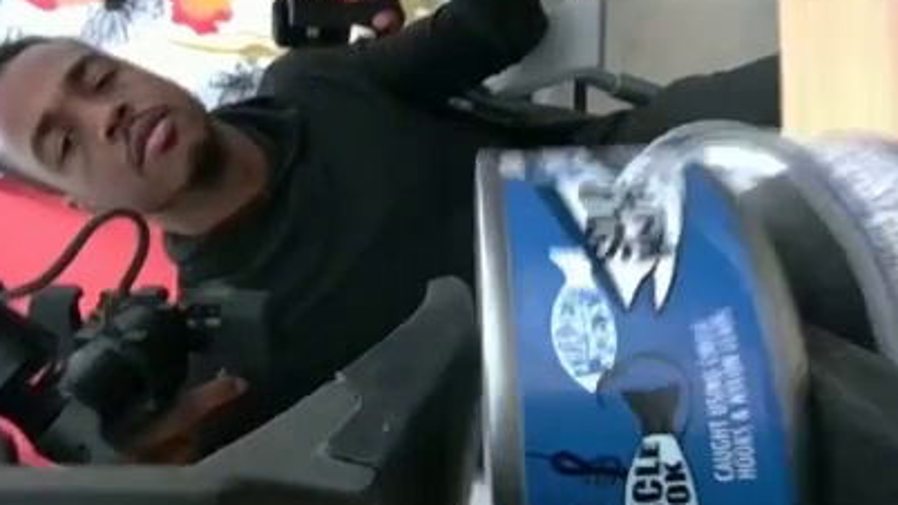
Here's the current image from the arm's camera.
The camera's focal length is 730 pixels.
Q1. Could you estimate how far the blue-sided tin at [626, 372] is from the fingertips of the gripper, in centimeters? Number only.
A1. 3.9

